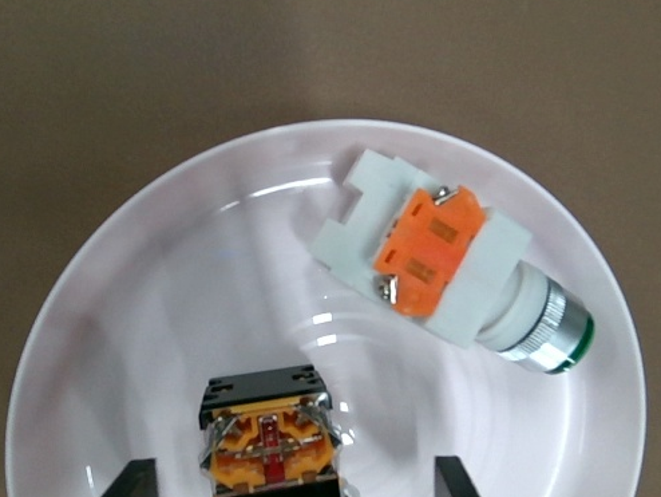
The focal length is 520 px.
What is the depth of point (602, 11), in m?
0.162
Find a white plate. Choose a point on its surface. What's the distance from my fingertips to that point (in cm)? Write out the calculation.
Where the fingertips would meet: at (295, 470), depth ~ 16.4 cm
White plate: at (197, 286), depth ~ 14.5 cm
Ahead = object depth - fingertip depth = 14.5 - 16.4 = -1.9 cm
Right of the fingertips ~ -2.6 cm
Down from the fingertips ~ -5.9 cm
Distance = sqrt(ahead**2 + right**2 + down**2) = sqrt((-1.9)**2 + (-2.6)**2 + (-5.9)**2) = 6.7 cm
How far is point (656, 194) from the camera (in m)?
0.173
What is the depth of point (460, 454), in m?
0.166
